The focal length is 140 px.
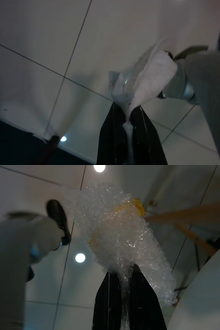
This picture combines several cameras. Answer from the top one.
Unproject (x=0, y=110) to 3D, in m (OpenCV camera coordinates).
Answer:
(-0.700, 0.182, 0.879)

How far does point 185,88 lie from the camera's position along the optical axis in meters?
0.27

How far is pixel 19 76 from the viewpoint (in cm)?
83.1

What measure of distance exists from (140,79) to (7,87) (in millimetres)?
999

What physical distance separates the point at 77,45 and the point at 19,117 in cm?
61.8

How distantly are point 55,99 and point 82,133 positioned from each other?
0.937 ft

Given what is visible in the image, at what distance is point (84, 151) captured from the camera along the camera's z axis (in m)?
0.94

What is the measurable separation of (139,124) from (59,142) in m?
0.99

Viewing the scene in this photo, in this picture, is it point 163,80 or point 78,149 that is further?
point 78,149

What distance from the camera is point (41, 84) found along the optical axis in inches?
32.51

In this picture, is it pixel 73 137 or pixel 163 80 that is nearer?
pixel 163 80

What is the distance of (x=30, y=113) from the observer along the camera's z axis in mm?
876

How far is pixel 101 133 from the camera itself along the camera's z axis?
7.5 cm

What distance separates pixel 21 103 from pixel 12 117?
0.430 feet

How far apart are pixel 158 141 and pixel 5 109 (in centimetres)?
107.4

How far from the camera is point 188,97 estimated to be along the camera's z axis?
10.82 inches

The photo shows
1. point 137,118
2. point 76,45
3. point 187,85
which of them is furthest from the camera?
point 76,45

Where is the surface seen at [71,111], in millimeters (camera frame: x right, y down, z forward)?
(-243, 186, 863)

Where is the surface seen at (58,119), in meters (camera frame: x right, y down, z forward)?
(-0.337, 0.244, 0.887)

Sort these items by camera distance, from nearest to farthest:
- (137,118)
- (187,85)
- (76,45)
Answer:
(137,118)
(187,85)
(76,45)

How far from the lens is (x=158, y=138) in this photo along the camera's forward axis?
7.1cm

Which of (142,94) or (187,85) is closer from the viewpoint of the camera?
(142,94)

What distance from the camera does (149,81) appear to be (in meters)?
0.09
